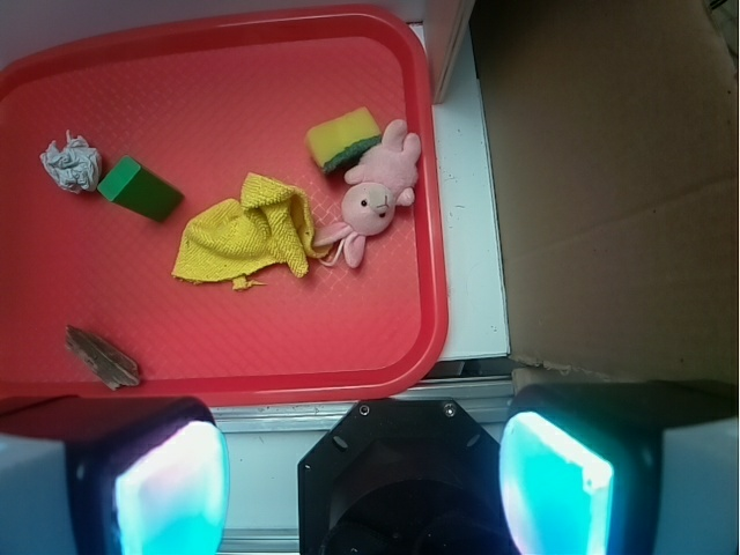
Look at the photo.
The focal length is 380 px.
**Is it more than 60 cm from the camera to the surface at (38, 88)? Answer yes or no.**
no

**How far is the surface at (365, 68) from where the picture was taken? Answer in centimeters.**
The depth is 31.9 cm.

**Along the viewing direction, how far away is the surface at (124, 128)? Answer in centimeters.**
Approximately 31.4 cm.

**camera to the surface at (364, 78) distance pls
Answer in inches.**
Its depth is about 12.5 in.

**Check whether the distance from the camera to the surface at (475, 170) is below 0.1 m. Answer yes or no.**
no

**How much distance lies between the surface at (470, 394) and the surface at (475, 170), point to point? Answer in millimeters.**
About 180 mm, straight-line.

